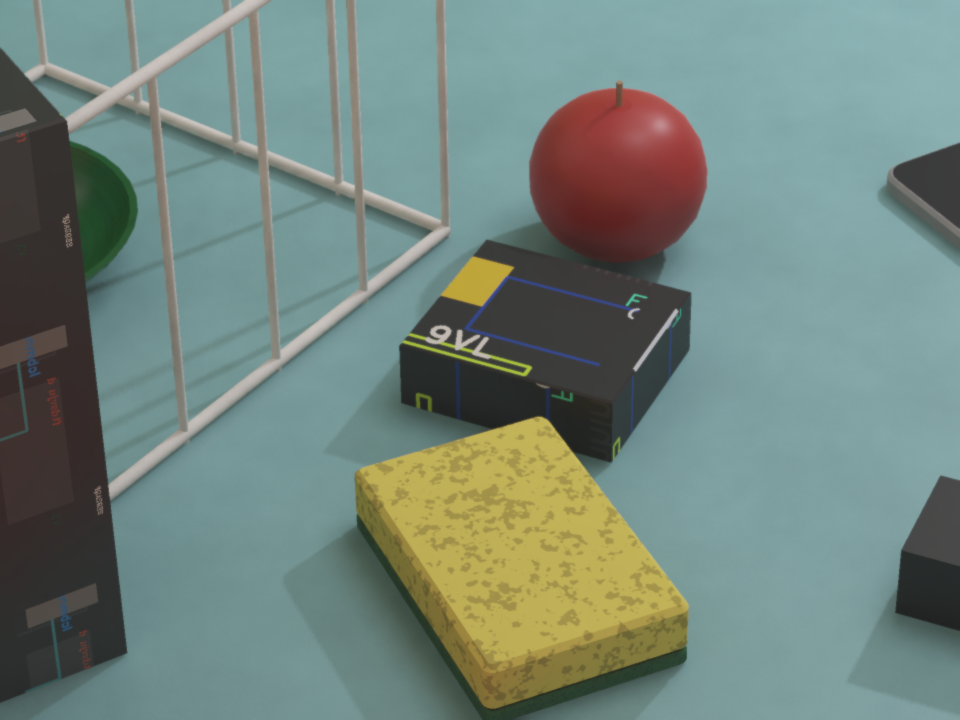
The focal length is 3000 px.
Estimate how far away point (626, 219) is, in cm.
112.5
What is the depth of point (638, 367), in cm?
106.3
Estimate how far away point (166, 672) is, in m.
0.98
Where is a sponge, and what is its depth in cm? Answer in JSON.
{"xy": [520, 569], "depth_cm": 98.0}
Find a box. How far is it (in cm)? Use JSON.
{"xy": [546, 347], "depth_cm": 107.2}
